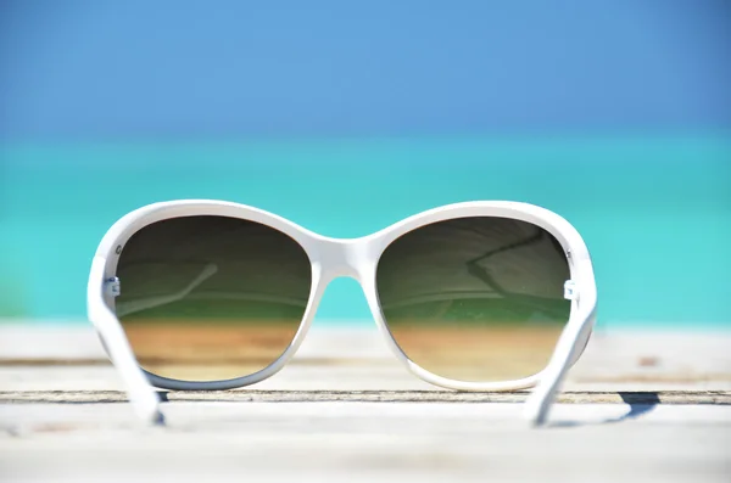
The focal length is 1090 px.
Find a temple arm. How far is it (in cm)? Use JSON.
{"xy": [121, 348], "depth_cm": 27.3}
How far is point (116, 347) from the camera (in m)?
0.274
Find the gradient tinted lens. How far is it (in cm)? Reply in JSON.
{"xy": [211, 297], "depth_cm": 32.3}
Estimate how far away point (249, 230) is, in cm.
32.0
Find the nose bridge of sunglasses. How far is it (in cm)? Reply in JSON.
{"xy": [345, 258], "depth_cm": 31.9}
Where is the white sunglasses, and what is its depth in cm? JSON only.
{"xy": [282, 273], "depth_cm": 32.4}
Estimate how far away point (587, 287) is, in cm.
29.2
